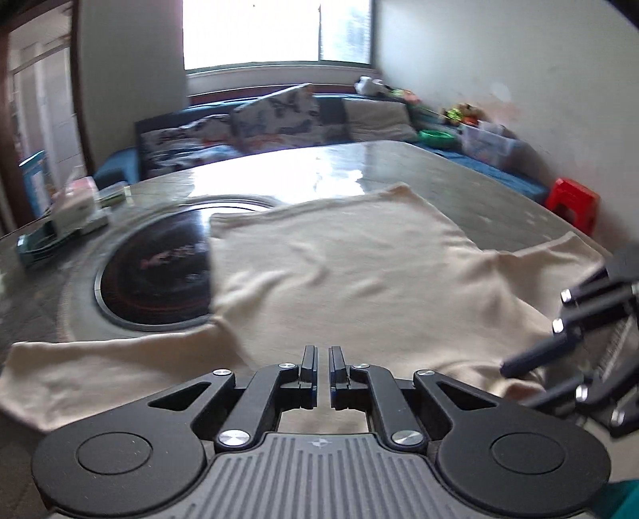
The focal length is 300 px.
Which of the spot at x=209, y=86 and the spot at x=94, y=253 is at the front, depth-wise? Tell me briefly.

Looks like the spot at x=94, y=253.

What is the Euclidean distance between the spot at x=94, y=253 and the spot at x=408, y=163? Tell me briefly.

Roughly 0.58 metres in a straight line.

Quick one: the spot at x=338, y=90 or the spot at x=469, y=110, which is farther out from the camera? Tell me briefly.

I think the spot at x=338, y=90.

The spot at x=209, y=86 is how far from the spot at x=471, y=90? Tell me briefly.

Straight line: 2.27 metres.

